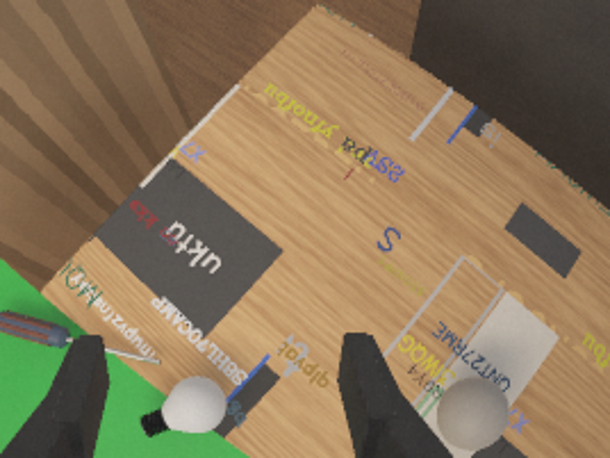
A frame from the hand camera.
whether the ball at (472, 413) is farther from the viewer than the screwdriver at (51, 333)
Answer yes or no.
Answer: no
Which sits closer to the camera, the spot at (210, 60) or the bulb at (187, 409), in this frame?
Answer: the bulb at (187, 409)
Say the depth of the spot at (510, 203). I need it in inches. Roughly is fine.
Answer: 14 in
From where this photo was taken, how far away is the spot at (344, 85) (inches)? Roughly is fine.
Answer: 15 in
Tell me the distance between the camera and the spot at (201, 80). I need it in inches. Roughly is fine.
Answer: 47 in
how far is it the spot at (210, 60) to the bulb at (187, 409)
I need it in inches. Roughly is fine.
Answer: 41 in
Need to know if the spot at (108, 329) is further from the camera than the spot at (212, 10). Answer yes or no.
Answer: no
